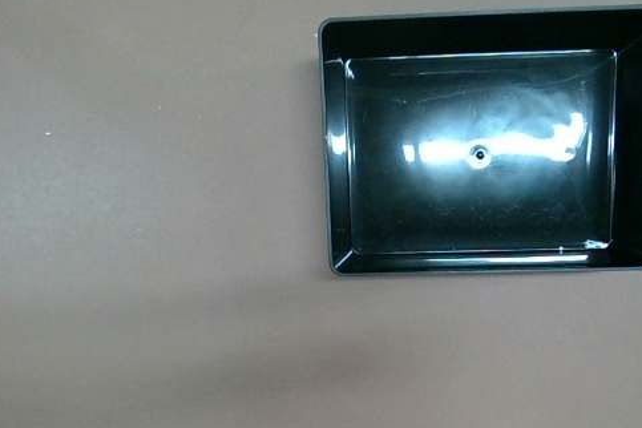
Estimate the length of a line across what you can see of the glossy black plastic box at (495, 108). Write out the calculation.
True span: about 25.6 cm
Edges: (493, 14), (499, 270)
Span in pixels = sqrt((499 - 493)^2 + (270 - 14)^2) = 256 px
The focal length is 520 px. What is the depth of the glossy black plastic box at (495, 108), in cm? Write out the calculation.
Depth = focal length * true span / span in pixels = 520 * 25.6 / 256 = 52.0 cm
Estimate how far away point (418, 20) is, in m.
0.481
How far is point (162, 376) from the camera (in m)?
0.636
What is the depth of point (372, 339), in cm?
61.9
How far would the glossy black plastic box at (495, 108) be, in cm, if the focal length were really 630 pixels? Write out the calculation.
Depth = focal length * true span / span in pixels = 630 * 25.6 / 256 = 63.0 cm
